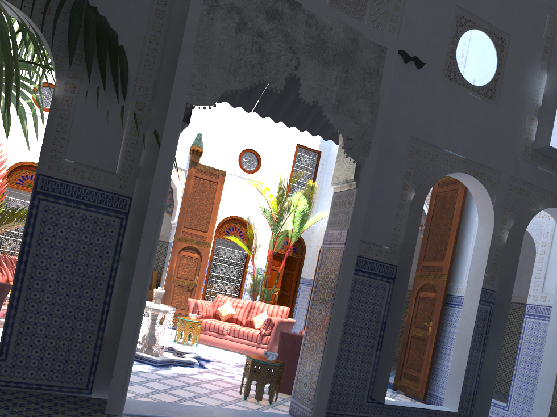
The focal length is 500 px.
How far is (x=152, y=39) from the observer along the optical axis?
2868mm

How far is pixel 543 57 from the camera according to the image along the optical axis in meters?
4.12

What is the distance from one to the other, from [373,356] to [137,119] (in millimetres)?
2111

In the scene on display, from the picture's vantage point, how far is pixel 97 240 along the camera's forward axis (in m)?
2.65

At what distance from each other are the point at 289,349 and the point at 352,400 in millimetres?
934

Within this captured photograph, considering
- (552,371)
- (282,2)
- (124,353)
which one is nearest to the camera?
(124,353)

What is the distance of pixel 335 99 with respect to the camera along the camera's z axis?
2973 mm

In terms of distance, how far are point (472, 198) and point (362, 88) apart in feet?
9.26

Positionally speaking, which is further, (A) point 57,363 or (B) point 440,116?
(B) point 440,116

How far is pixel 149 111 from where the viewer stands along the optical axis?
2.83 m

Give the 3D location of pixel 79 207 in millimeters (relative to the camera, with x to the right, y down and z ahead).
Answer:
(-1041, -3, 2634)

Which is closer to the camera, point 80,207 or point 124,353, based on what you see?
point 124,353

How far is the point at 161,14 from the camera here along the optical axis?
2900mm

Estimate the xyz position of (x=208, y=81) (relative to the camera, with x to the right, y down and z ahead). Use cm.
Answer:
(-36, -64, 268)

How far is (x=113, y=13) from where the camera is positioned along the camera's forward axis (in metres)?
2.79

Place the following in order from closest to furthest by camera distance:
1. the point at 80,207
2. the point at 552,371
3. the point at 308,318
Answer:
the point at 80,207, the point at 308,318, the point at 552,371

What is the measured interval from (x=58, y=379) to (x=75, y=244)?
2.35 ft

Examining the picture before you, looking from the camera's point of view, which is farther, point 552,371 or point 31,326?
point 552,371

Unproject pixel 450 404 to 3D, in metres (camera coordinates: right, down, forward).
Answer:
(1.26, 1.42, 3.46)

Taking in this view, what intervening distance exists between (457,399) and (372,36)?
2.49m

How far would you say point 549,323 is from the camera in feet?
13.2

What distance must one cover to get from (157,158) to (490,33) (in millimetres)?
2660

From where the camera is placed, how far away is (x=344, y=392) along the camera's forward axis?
3197 mm
